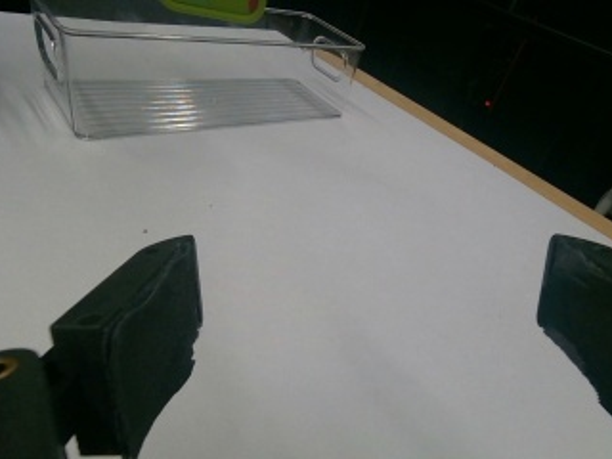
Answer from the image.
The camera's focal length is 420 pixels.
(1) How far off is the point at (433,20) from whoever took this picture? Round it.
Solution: Looks like 56in.
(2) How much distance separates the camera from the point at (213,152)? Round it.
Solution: Roughly 13in from the viewpoint.
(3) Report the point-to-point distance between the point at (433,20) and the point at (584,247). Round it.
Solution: My estimate is 63in.
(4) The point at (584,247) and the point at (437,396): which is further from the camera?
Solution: I'd go with the point at (437,396).
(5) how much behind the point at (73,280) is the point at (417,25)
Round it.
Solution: 49in, approximately.
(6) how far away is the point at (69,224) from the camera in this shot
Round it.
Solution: That's 9in.
